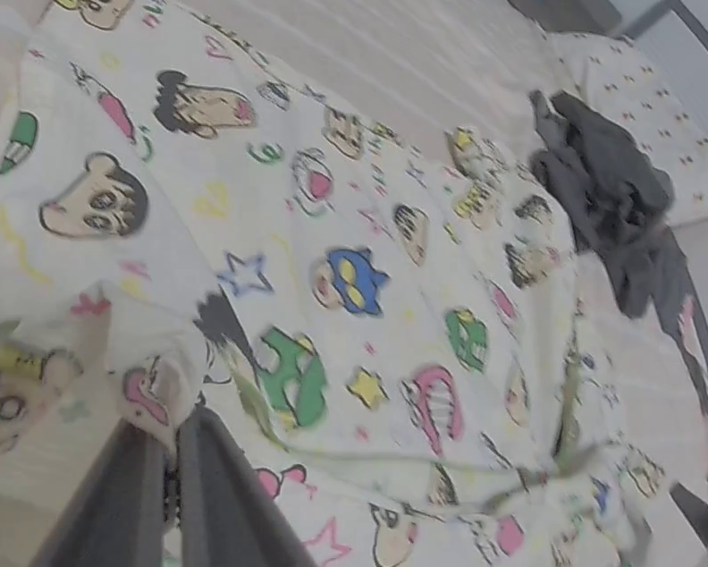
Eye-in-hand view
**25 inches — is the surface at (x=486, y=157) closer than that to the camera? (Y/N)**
Y

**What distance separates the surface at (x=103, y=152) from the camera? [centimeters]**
17.7 centimeters

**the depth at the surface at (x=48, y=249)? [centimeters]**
14.8 centimeters

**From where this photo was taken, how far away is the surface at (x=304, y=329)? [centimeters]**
23.5 centimeters

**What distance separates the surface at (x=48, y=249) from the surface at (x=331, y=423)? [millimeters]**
149 millimeters

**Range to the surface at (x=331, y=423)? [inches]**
8.9 inches

